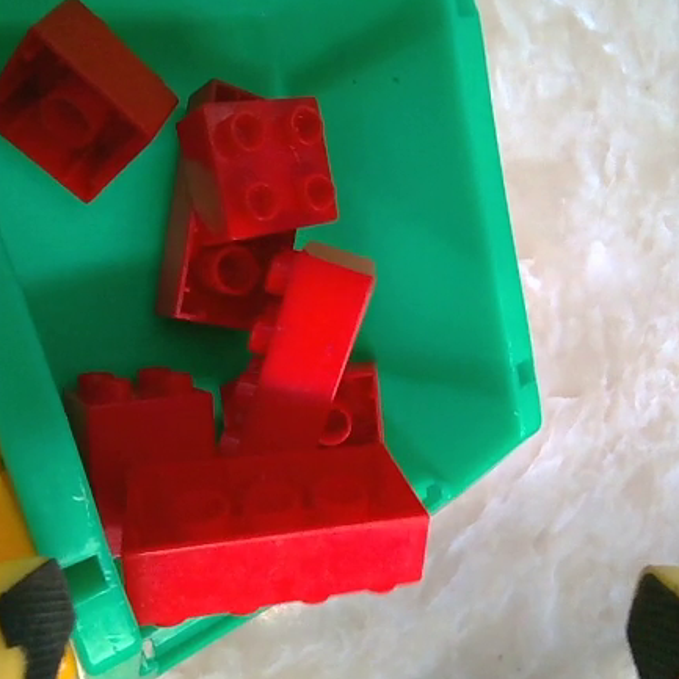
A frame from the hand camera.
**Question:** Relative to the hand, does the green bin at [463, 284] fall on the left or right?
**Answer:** right

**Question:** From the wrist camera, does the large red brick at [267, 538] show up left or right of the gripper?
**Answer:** left

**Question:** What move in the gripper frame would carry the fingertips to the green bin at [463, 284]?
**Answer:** right: 0.029 meters; up: 0.023 meters; forward: 0.078 meters

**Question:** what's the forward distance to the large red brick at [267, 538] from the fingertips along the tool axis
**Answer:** 0.025 meters

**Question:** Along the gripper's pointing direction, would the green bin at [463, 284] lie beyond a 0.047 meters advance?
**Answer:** yes

